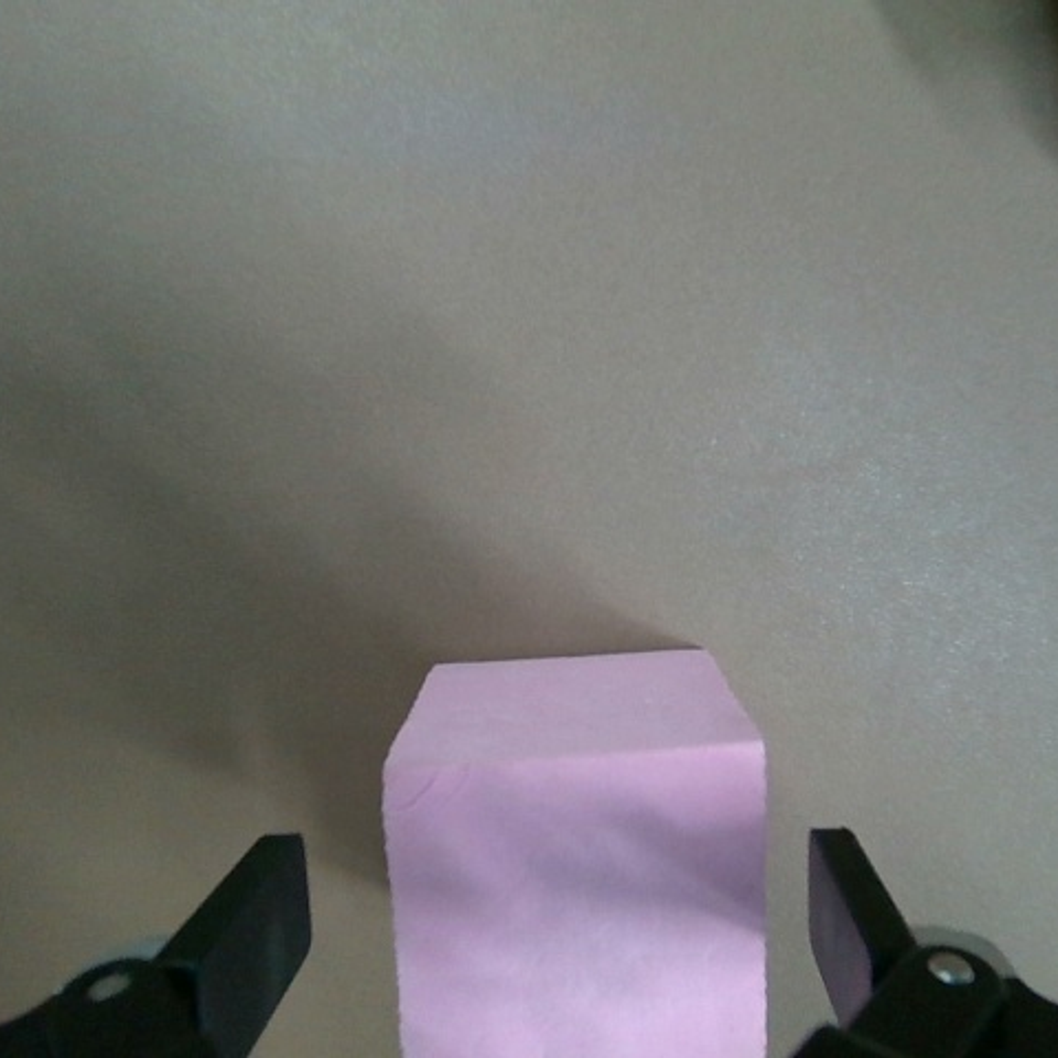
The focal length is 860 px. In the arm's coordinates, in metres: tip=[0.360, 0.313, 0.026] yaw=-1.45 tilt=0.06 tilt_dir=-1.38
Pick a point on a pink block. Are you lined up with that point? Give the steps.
Pink block: pixel (576, 880)
Going straight down, the gripper lands at: (559, 842)
Gap right in the image ≈ 0.003 m
Gap up in the image ≈ 0.008 m, after correcting for the viewing angle (in raw pixels, the point is below the landing spot)
Image right, in the arm's axes = (cos(yaw), sin(yaw)) = (cos(-1.45), sin(-1.45)) = (0.121, -0.993)
Image up, in the arm's axes = (-sin(yaw), cos(yaw)) = (0.993, 0.121)
Move = gap right × image right + gap up × image up = 0.003 × (0.121, -0.993) + 0.008 × (0.993, 0.121) = (0.008, -0.002) m
Goal = tip + move = (0.360, 0.313) + (0.008, -0.002) = (0.368, 0.311) m
Length of the move = √(0.008² + (-0.002)²) = 0.008 m
Lined up (within 0.02 m)? 0.008 < 0.02, so yes
